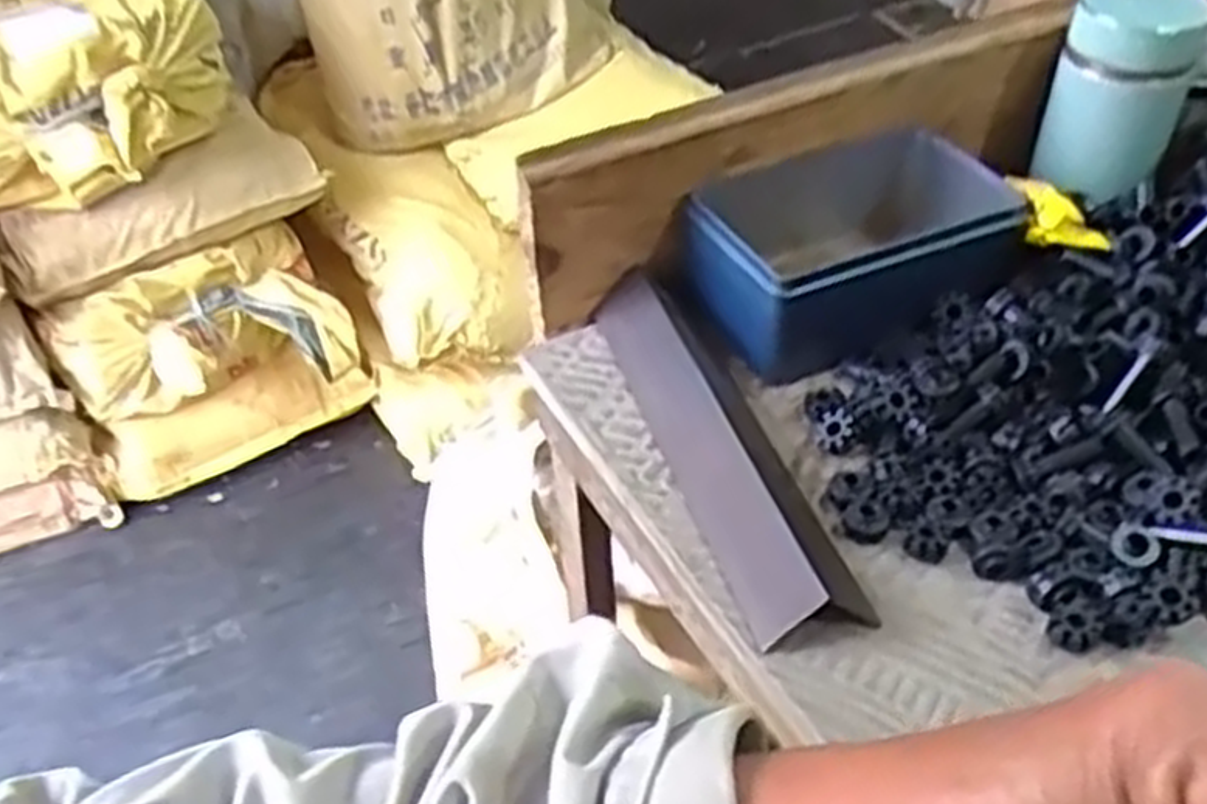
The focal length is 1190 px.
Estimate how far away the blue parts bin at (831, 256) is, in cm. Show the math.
Edges: (700, 308), (1020, 193)
Real span ≈ 17.4 cm
Span in pixels = √((1020 − 700)² + (308 − 193)²) = 340 px
Distance from the camera = focal length × real span / span in pixels = 1190 × 17.4 / 340 = 60.9 cm
